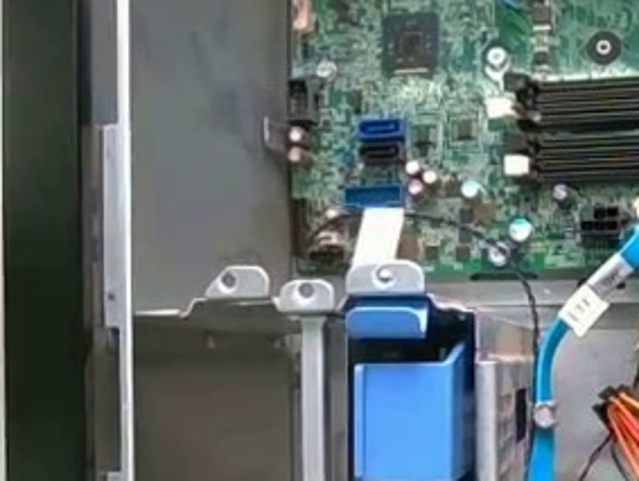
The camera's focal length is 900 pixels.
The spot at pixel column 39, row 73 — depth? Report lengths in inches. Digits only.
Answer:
8.3
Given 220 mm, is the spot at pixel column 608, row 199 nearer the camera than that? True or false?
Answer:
false
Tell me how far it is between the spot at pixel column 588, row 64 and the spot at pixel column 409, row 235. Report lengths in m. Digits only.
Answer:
0.094
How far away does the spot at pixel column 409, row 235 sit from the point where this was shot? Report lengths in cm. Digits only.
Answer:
30.9
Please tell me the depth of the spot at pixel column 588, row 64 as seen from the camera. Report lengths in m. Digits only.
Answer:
0.328
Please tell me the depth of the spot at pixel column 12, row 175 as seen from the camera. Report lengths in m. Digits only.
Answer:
0.211
